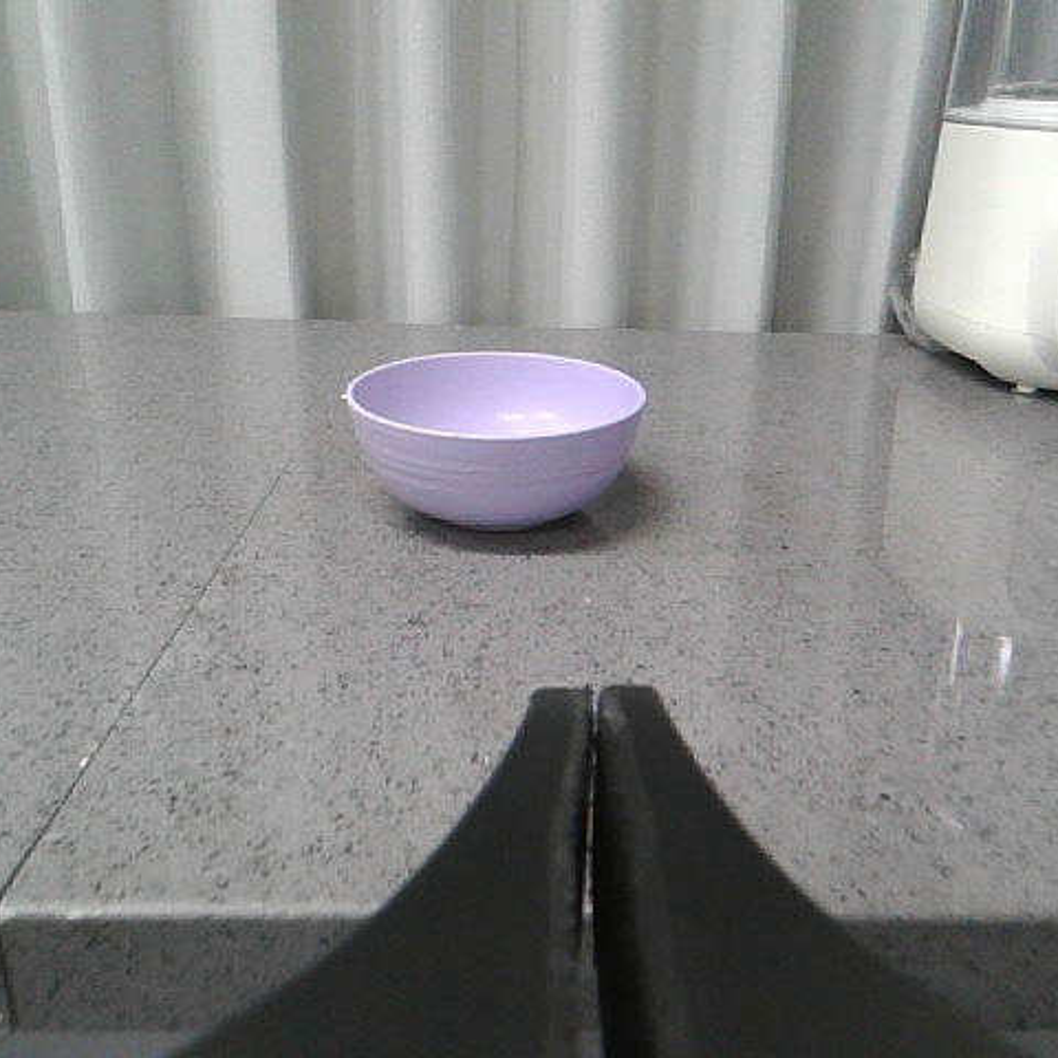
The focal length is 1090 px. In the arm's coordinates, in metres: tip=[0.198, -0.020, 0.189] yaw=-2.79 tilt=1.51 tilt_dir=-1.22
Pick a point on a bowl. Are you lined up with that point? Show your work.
Bowl: at (494, 439)
Spot straight below the gripper: below the picture
Error right in the picture ~ -0.036 m
Error up in the picture ~ 0.304 m
Picture right, in the arm's axes = (cos(yaw), sin(yaw)) = (cos(-2.79), sin(-2.79)) = (-0.939, -0.344)
Picture up, in the arm's axes = (-sin(yaw), cos(yaw)) = (0.344, -0.939)
Move = error right * picture right + error up * picture up = -0.036 * (-0.939, -0.344) + 0.304 * (0.344, -0.939) = (0.138, -0.273) m
Goal = tip + move = (0.198, -0.020) + (0.138, -0.273) = (0.336, -0.293) m
Length of the move = sqrt(0.138**2 + (-0.273)**2) = 0.306 m
Lined up (within 0.02 m)? 0.306 >= 0.02, so no
